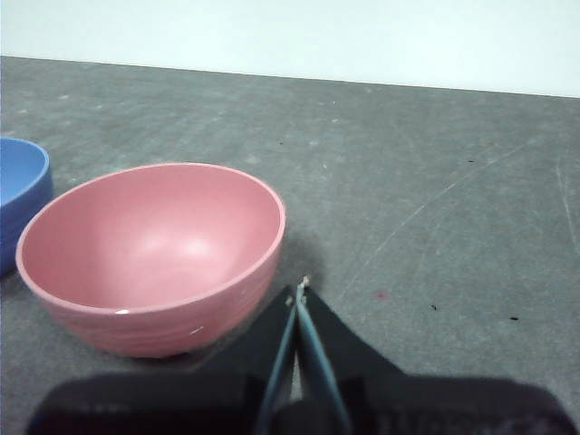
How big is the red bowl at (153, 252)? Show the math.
True size ≈ 13.7 cm
Opposite edges: (16, 260), (277, 260)
Size in pixels = 277 − 16 = 261 px
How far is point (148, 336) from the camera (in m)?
0.197
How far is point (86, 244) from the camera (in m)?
0.275
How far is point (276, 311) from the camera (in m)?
0.108
